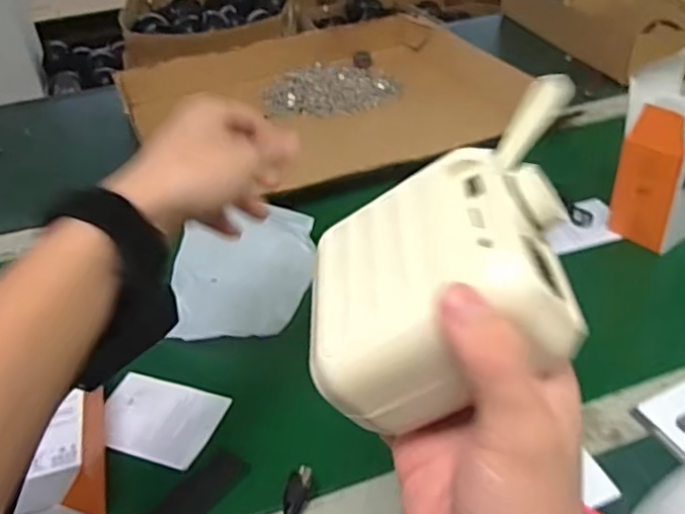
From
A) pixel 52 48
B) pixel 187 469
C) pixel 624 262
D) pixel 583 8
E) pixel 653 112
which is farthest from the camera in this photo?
pixel 52 48

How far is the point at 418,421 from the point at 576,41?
0.99 m

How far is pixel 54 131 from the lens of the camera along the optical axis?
0.98 m

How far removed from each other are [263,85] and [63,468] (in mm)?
757

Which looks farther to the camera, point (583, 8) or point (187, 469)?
point (583, 8)

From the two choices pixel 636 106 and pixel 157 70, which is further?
pixel 157 70

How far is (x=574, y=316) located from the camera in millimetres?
230

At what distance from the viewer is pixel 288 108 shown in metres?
0.96

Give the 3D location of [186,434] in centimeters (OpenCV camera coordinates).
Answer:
(-12.3, 13.8, 52.0)

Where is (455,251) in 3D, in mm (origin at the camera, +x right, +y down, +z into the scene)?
(39, -2, 226)

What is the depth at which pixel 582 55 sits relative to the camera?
3.475 ft

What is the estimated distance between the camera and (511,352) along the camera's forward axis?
19.7cm

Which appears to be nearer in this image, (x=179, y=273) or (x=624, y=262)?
(x=179, y=273)

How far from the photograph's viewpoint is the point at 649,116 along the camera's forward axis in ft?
2.00

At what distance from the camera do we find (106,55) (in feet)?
8.00

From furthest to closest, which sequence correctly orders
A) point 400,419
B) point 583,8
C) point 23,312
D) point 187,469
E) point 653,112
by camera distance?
point 583,8 → point 653,112 → point 187,469 → point 23,312 → point 400,419

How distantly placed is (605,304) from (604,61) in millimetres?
514

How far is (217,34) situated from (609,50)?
47.52 inches

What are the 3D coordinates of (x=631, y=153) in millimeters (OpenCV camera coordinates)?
(283, -103, 637)

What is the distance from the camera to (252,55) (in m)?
1.06

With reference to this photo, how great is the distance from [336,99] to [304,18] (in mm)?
1478

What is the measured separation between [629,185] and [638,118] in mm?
70

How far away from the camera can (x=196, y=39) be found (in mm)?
1840
